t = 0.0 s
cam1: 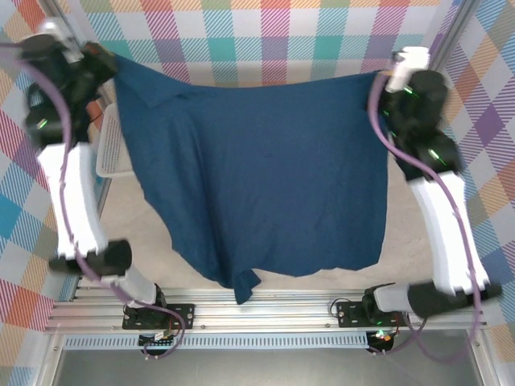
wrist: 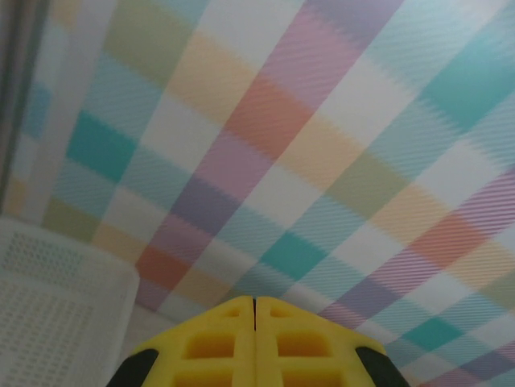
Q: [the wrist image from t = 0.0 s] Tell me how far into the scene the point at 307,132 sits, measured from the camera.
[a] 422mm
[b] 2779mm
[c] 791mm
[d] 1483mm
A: [a]
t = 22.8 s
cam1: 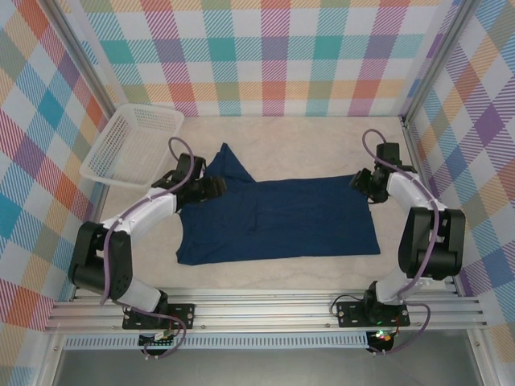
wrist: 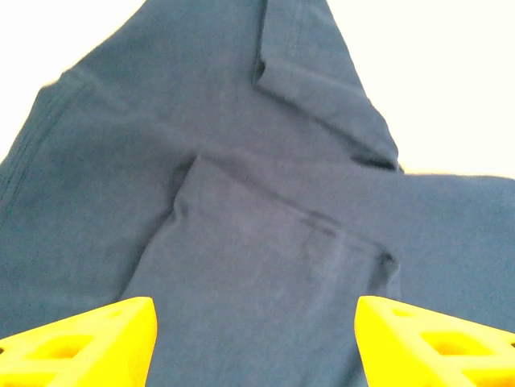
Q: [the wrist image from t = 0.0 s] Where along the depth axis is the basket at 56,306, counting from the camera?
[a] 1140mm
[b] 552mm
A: [b]
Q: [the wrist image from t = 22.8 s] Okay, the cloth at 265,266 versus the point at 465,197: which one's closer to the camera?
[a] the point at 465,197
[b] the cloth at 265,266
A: [b]
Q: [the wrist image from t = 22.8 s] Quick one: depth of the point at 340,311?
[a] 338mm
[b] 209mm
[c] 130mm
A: [b]
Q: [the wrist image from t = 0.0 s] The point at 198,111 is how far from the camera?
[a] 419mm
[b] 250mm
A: [a]
